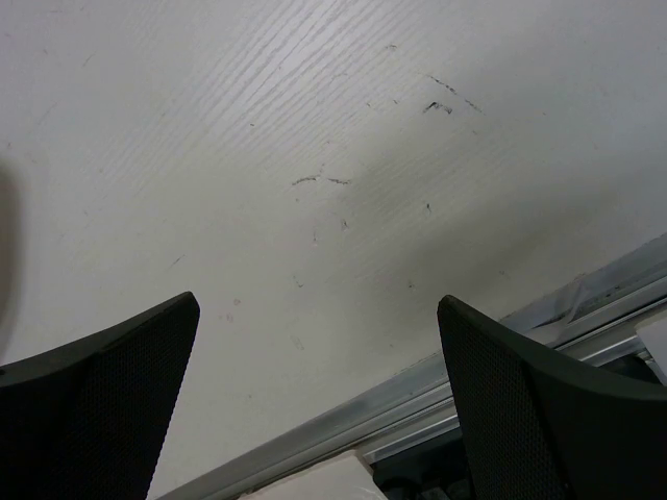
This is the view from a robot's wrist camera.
Looking at this photo, what's the depth of the spot at pixel (180,216)? Answer in a sentence.
The depth is 27.4cm.

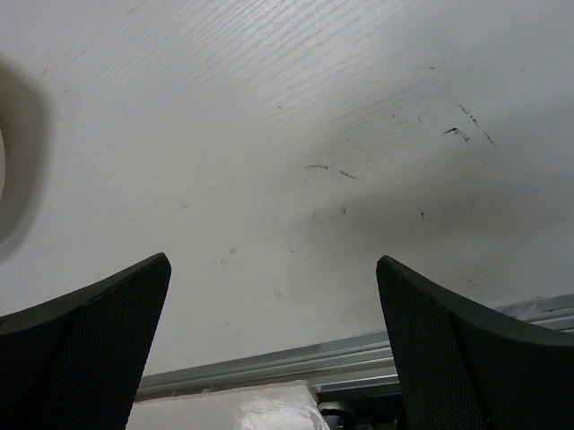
Looking at this photo, what's the depth of the spot at pixel (555,165)? Answer in a sentence.
The depth is 19.2cm.

